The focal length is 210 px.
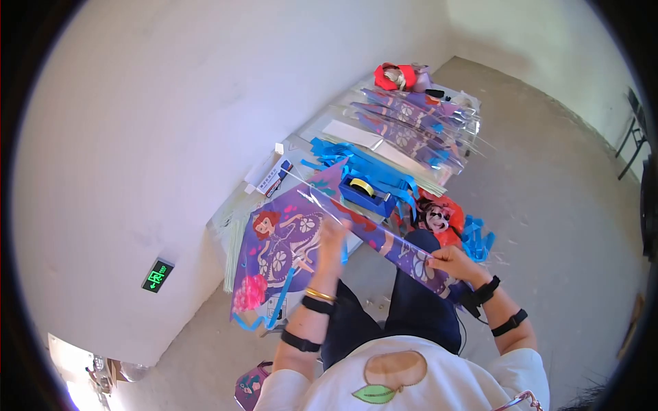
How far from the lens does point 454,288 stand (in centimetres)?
42.3

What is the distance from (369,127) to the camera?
0.982 metres

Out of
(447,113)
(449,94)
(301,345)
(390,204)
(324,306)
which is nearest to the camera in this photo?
(301,345)

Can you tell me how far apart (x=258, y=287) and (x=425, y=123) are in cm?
104.8

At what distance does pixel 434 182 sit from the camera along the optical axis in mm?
748

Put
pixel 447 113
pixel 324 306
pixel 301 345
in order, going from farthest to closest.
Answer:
pixel 447 113
pixel 324 306
pixel 301 345

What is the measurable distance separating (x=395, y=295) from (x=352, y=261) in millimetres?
531

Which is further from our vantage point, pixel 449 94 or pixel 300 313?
pixel 449 94

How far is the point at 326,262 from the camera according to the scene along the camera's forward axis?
43.4cm

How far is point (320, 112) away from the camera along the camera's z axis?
1.247m

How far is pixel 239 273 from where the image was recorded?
87.3 cm

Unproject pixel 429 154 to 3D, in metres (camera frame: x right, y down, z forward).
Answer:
(0.379, -0.216, 0.783)

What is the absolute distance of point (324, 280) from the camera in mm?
422

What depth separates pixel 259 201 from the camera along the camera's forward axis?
41.60 inches

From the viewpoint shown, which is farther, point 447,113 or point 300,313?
point 447,113

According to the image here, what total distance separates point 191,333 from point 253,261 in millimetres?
1546

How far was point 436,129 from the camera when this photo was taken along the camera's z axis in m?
0.807

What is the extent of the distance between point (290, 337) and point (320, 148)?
89.9cm

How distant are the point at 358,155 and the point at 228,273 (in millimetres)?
838

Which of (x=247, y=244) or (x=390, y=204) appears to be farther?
(x=247, y=244)

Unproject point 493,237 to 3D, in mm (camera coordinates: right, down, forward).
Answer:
(929, 175, 985)

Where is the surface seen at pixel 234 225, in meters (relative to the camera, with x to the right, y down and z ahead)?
(-0.541, 0.095, 1.035)

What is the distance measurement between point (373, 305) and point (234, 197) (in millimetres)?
1020
